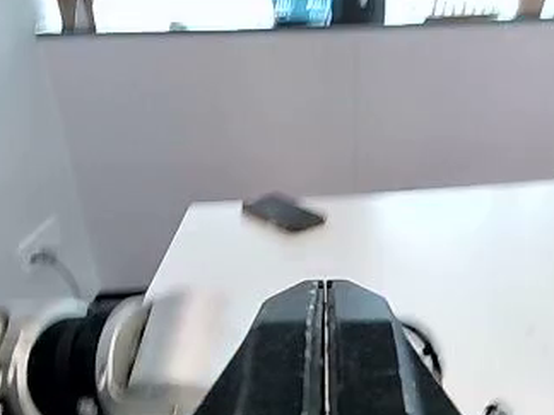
Which of these is closer to the viewer: the spot at <185, 327> or the spot at <223, 376>?
The spot at <223, 376>.
Which of these is closer to the viewer: the spot at <176, 374> or the spot at <354, 391>?
The spot at <354, 391>.
Which of these is closer to the viewer: the spot at <171, 356> or the spot at <300, 207>?
The spot at <171, 356>.
Guess how far the spot at <16, 362> is from the lens. (in inches)
10.5 inches.
Could you work out the distance between the spot at <223, 376> and the spot at <171, 356>, in inches?
7.9 inches.
Not the pixel distance, the real one: how far is the spot at <176, 374> from the spot at <185, 327>, in inches?
1.1 inches.
